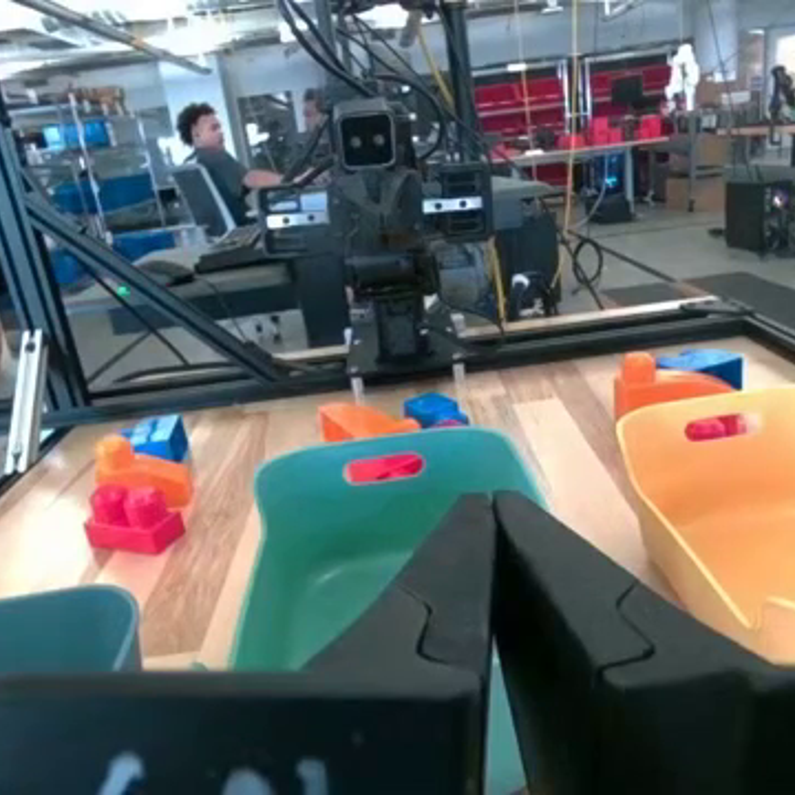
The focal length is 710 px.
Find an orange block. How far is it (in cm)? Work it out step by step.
Position in the image: (126, 467)
Edge pixels: (95, 456), (190, 485)
Apparent size = sqrt((190 - 95)**2 + (485 - 456)**2) = 99 px
Actual size ~ 7.4 cm
Depth = focal length * actual size / apparent size = 710 * 7.4 / 99 = 53.1 cm
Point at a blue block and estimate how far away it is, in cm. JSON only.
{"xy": [714, 363], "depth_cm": 61.1}
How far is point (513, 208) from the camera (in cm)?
114.8
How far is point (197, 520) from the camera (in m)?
0.531
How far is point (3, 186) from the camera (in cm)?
67.6
